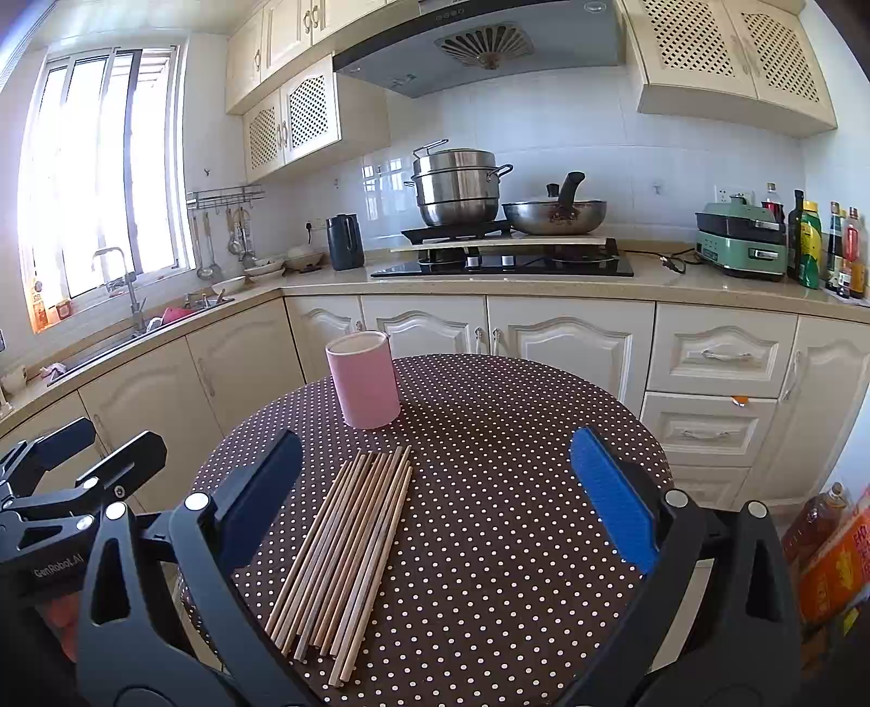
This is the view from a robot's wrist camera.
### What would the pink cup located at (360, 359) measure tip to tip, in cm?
Roughly 13.4cm at its longest.

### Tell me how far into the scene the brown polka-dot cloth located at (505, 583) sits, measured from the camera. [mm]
It's about 201mm away.

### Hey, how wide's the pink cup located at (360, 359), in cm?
The pink cup located at (360, 359): about 8.1cm.

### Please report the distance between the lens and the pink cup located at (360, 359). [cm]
I'd estimate 39.7cm.

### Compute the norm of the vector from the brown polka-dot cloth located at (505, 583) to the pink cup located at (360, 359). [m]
Somewhere around 0.291m.

